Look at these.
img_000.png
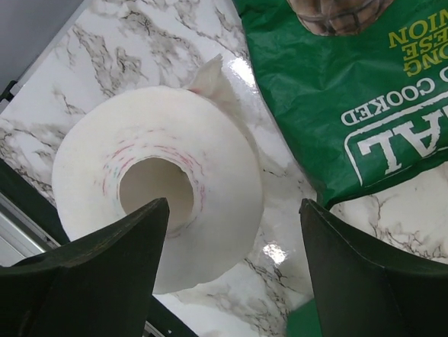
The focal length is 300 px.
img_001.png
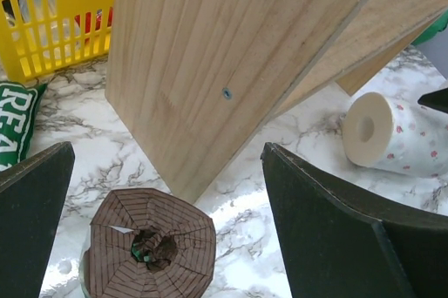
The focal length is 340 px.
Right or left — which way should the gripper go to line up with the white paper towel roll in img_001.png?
right
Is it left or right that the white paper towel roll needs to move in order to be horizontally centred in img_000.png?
right
